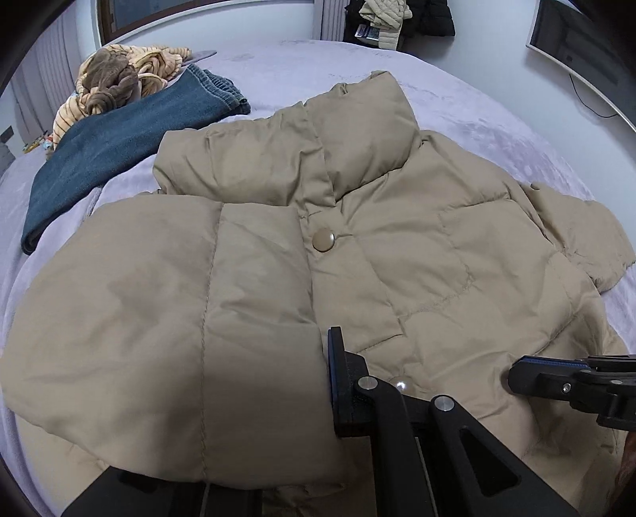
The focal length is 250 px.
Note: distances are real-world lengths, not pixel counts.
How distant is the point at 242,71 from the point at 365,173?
22.40 inches

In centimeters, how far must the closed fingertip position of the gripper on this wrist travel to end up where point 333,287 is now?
2.9

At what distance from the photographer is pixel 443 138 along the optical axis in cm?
19.2

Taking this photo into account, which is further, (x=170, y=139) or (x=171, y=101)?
(x=171, y=101)

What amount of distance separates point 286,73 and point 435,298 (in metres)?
0.567

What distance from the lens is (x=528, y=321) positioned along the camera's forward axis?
0.409 feet

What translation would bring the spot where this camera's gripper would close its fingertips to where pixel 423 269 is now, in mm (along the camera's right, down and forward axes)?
(65, -36, 17)

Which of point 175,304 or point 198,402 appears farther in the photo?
point 175,304

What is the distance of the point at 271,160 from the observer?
152 millimetres

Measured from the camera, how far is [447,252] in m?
0.151

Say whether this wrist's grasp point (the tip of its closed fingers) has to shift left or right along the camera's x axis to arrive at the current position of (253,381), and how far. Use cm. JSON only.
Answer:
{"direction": "left", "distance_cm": 2.3}

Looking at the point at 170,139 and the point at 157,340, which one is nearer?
the point at 157,340

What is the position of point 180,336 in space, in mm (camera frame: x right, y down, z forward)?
(-55, 25, 83)

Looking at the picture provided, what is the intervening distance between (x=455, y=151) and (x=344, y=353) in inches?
8.09

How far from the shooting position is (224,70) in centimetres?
47.1

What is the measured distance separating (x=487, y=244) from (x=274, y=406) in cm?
17.3

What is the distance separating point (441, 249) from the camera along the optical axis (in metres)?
0.152

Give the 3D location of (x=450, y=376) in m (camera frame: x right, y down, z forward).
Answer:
(0.072, 0.057, 0.114)

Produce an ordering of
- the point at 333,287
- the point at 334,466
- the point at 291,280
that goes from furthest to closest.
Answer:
the point at 333,287 > the point at 291,280 > the point at 334,466

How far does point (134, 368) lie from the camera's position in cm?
6.8

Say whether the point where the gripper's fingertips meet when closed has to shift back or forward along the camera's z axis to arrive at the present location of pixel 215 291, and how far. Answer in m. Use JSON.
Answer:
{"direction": "back", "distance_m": 0.028}

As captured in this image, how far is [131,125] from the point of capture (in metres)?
0.255

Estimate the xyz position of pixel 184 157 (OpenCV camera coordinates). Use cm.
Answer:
(-9.8, -8.3, 14.6)

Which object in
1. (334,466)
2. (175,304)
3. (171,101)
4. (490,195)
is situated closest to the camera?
(334,466)

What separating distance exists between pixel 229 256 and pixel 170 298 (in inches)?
1.41

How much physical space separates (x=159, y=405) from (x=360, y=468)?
0.283 feet

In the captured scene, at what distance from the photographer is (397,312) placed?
0.445ft
